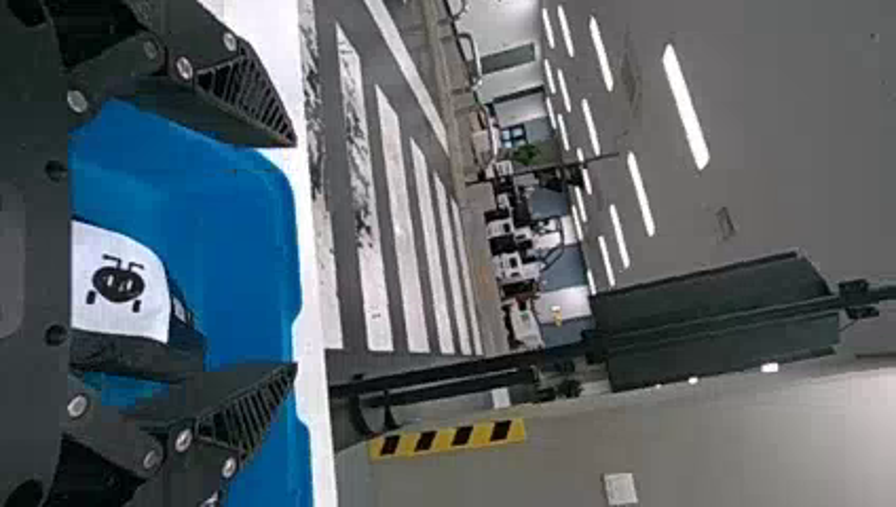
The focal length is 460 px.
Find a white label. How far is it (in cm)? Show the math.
Pixel: (119, 279)
Endpoints: (121, 235), (121, 334)
Apparent span = 334 - 235 = 99 px
Real span ≈ 5.6 cm
Distance from the camera = focal length · real span / apparent span = 460 · 5.6 / 99 = 26.0 cm
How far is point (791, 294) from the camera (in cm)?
144.1
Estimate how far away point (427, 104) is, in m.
6.084
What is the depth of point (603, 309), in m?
1.585
